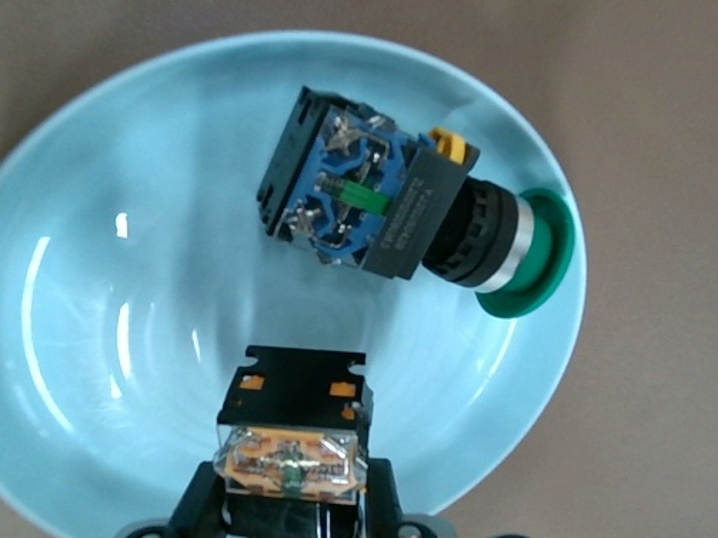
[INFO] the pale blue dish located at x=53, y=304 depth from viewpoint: 14.6 cm
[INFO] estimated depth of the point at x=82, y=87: 12.8 cm
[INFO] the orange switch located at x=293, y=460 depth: 13.0 cm
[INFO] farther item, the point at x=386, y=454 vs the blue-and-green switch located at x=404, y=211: the point at x=386, y=454
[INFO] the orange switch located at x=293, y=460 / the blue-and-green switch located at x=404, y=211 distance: 6.5 cm
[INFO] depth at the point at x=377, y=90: 13.8 cm
